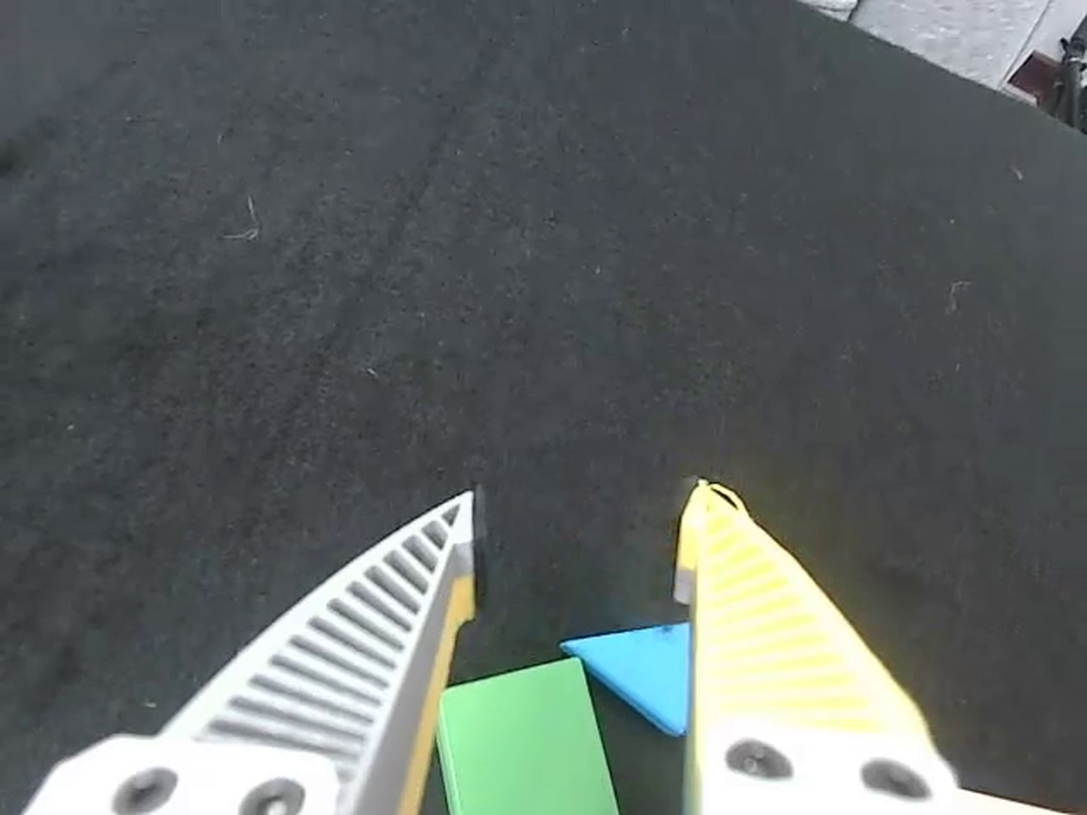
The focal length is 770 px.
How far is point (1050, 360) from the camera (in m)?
0.258
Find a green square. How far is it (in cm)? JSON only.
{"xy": [518, 737], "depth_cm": 16.8}
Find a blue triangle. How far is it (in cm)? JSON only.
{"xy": [642, 663], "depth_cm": 18.4}
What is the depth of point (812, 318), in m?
0.243
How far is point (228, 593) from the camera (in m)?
0.175
